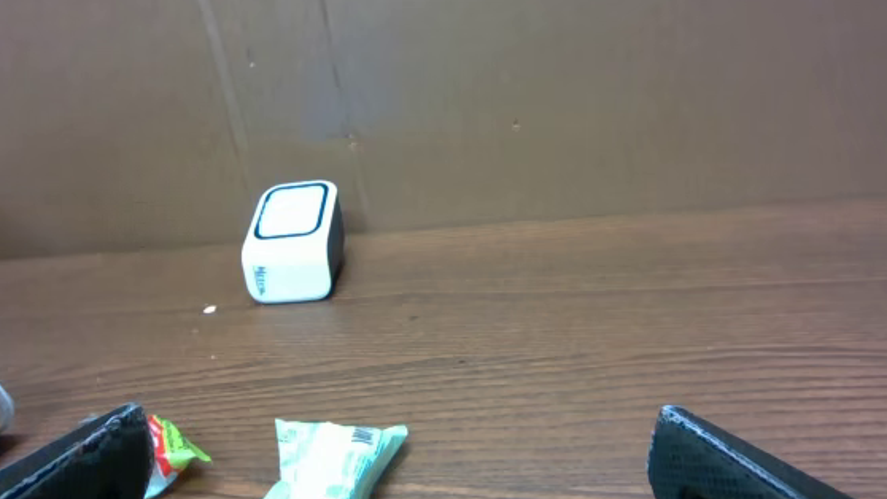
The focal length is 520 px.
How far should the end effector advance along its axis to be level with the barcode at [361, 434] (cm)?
Something like 15.5 centimetres.
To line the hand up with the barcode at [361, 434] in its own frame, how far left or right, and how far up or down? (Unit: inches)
Go 0.9 inches left and 6.1 inches down.
